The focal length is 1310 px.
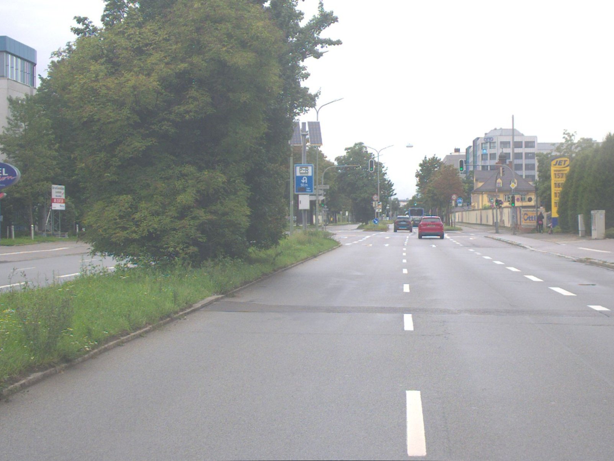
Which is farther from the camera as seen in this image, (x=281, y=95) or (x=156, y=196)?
(x=281, y=95)

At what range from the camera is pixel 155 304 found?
56.3ft

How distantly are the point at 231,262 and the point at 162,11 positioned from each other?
561 centimetres

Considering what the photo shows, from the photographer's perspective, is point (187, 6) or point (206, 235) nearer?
point (206, 235)

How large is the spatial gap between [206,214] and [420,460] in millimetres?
17024

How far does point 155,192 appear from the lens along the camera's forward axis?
83.9 feet

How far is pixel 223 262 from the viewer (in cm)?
2687

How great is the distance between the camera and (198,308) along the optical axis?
19.5 m

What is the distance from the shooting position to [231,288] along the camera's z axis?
23409mm

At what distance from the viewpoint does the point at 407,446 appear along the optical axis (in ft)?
28.9

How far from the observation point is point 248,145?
2654 centimetres

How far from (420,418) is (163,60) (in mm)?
21669

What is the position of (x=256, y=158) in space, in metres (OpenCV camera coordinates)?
(-1.10, -1.56, 28.88)

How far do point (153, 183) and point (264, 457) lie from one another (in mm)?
17666

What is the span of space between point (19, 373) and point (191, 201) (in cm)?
1447

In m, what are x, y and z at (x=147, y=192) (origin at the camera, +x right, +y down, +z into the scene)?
(-3.13, -0.74, 25.91)

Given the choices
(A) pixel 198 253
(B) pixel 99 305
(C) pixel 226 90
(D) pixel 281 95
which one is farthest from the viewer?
(D) pixel 281 95

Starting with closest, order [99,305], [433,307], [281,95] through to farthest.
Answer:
1. [99,305]
2. [433,307]
3. [281,95]

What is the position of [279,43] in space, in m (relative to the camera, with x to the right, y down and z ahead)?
(-0.54, -3.66, 25.91)

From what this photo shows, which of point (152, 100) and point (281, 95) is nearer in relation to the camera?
point (152, 100)

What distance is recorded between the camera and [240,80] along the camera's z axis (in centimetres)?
2602

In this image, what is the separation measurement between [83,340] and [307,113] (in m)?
20.5

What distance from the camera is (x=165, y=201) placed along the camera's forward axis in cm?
2554
